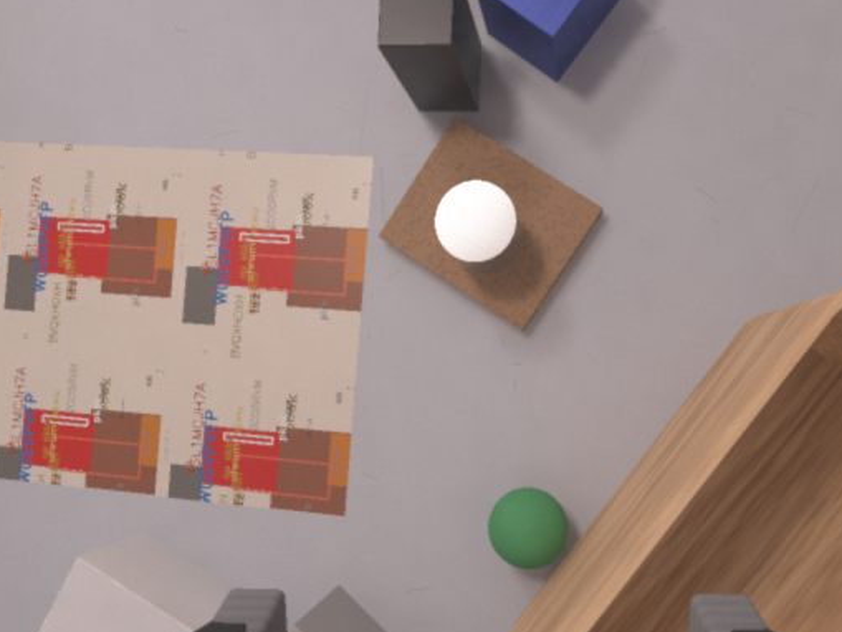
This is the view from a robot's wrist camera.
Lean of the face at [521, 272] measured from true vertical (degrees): 90 deg
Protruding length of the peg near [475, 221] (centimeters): 5.0cm
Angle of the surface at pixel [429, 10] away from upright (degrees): 90 deg
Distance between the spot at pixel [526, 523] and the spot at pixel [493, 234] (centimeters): 14.7cm
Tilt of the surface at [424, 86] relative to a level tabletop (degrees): 90 deg
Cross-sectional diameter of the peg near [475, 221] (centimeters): 4.0cm
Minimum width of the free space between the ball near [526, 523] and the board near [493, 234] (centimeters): 8.5cm
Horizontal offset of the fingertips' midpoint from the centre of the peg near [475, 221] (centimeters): 11.6cm
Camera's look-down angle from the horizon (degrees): 78 deg
